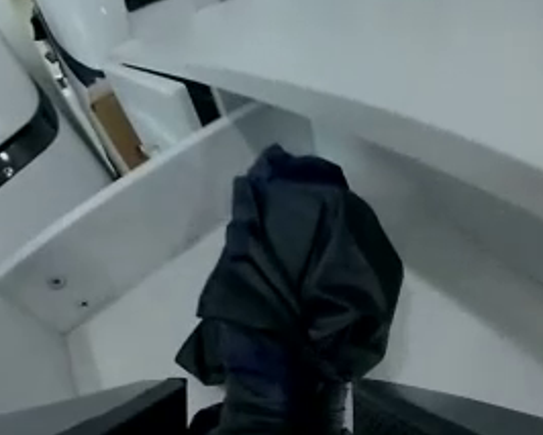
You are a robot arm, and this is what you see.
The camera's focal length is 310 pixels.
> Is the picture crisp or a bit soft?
A bit soft and blurry
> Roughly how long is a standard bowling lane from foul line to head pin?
About 18 metres (60 feet)
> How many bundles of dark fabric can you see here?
There is one bundle of dark fabric.
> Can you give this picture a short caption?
Dark folded fabric inside a white drawer
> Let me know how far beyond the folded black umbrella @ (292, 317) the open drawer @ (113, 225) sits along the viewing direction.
11.4 centimeters.
